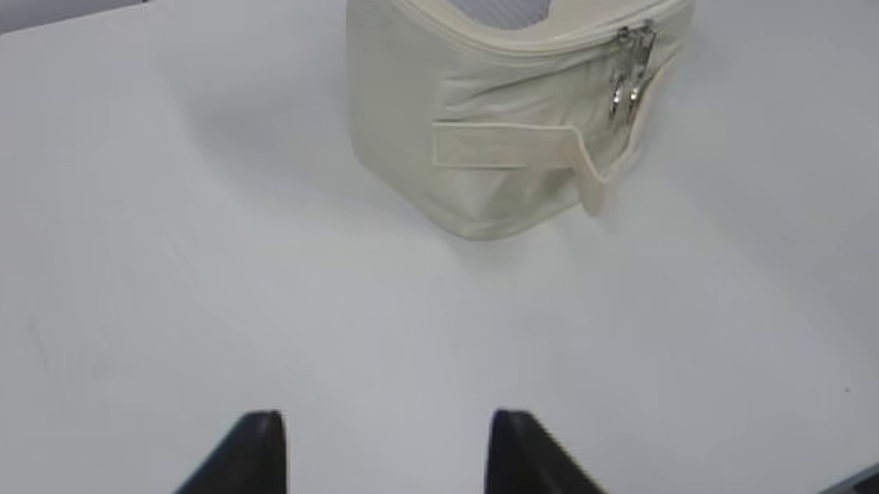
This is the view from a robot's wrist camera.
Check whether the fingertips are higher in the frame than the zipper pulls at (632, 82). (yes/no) No.
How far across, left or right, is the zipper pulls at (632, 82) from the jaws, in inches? 5 in to the right.
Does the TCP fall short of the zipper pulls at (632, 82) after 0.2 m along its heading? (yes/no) Yes.
